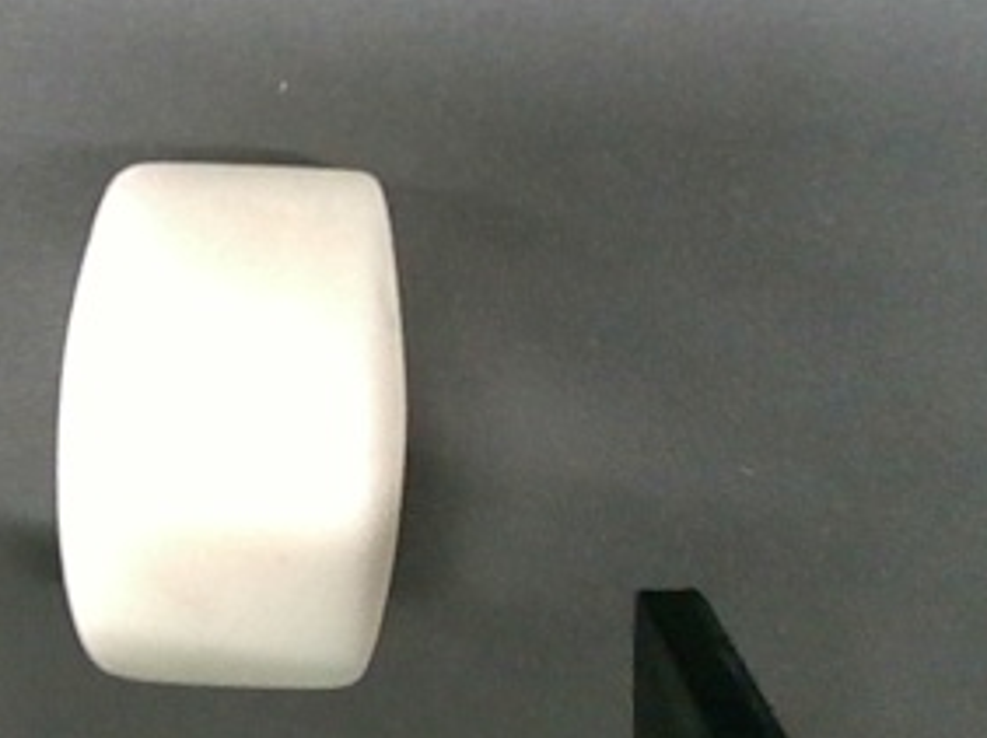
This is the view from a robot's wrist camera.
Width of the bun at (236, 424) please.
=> ~3.5 cm.
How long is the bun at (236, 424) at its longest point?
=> ~5.7 cm.
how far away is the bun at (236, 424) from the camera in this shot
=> ~13.3 cm.
